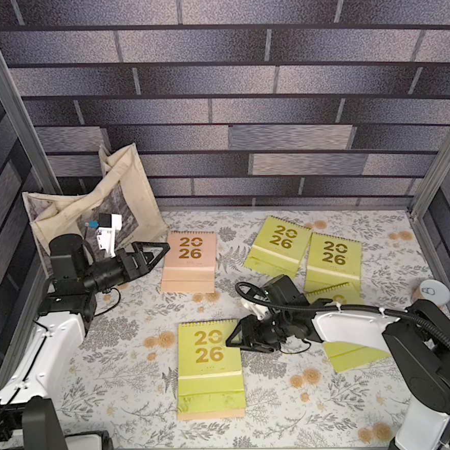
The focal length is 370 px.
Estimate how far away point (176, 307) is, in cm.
100.8
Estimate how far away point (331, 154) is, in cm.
113.4
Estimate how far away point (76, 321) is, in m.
0.58
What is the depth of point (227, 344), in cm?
87.9
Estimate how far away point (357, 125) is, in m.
1.05
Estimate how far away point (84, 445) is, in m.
0.64
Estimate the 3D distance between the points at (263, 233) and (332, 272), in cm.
23.8
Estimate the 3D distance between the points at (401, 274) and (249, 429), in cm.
62.1
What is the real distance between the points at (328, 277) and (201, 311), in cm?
37.9
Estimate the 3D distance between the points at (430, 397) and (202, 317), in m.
0.59
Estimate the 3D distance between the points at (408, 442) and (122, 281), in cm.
58.8
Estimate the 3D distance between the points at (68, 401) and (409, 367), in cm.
72.3
